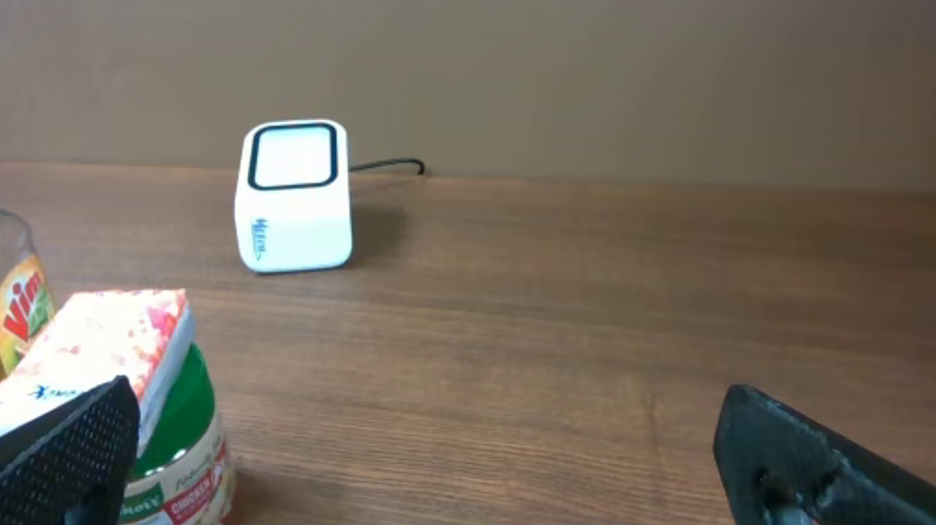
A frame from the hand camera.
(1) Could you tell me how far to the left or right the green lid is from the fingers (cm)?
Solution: 9.9 centimetres left
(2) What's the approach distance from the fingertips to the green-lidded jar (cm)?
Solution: 9.9 centimetres
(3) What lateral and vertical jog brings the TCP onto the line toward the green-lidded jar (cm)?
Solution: 10.2 centimetres left, 14.1 centimetres down
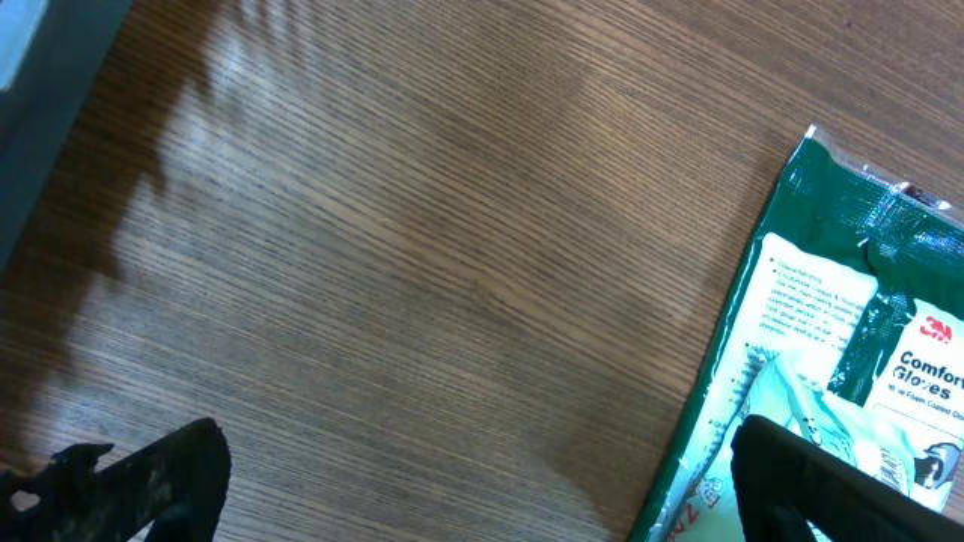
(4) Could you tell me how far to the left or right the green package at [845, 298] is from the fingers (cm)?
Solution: 15.2 centimetres right
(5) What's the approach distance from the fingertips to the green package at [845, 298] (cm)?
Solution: 10.7 centimetres
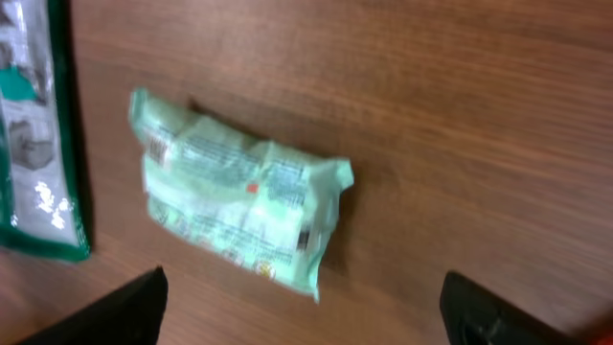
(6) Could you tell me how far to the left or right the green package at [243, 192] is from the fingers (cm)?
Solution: 2.9 centimetres left
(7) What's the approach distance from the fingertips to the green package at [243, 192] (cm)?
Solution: 6.2 centimetres
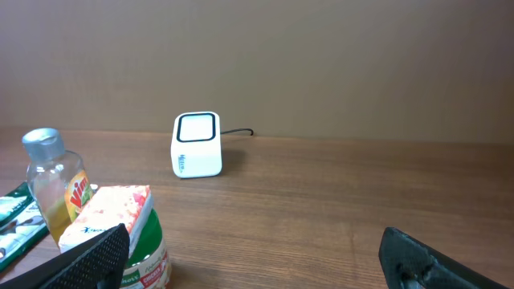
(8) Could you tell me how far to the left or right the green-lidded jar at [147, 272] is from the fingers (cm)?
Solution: 10.2 centimetres left
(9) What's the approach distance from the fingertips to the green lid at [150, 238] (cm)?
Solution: 11.5 centimetres
